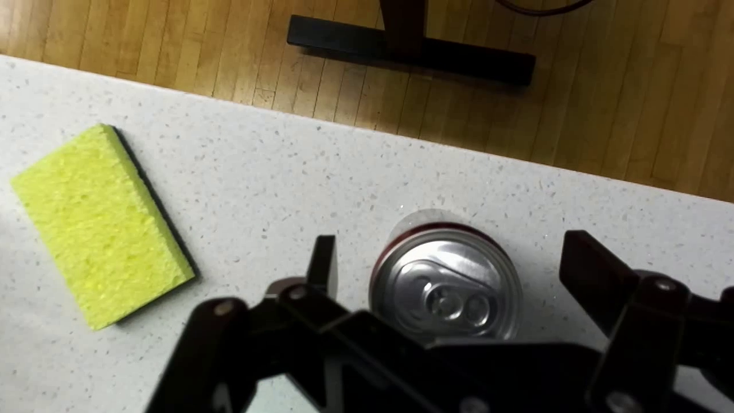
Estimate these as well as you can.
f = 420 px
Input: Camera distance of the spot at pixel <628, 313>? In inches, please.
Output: 3.9
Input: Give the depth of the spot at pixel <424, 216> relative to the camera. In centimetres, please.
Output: 24.2
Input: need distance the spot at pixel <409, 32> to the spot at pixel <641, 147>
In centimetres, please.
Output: 65.7
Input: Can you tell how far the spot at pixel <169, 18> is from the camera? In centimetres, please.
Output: 116.6
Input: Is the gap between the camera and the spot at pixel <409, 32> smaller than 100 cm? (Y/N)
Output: Y.
